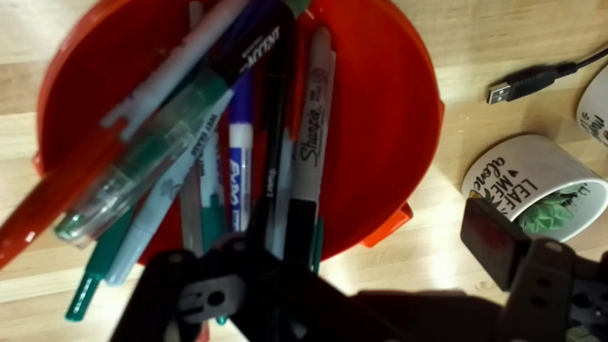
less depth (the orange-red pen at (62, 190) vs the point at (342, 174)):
the orange-red pen at (62, 190)
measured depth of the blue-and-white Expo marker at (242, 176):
0.15 meters
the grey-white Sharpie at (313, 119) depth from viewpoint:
0.15 meters
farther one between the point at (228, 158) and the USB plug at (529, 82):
the USB plug at (529, 82)
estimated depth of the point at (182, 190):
0.14 meters
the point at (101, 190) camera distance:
0.11 meters
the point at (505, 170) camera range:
0.24 meters
